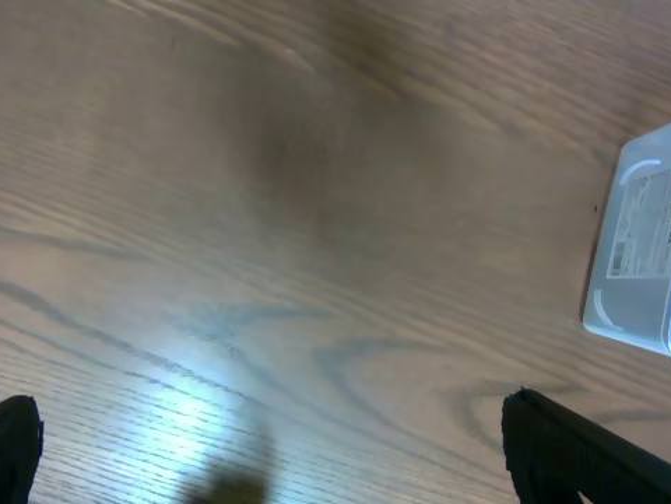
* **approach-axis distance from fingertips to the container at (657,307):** 17.0 centimeters
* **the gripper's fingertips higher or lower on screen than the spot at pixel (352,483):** higher
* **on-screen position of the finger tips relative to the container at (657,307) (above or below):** below
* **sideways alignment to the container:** 23.6 centimeters right
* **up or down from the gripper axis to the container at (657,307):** down
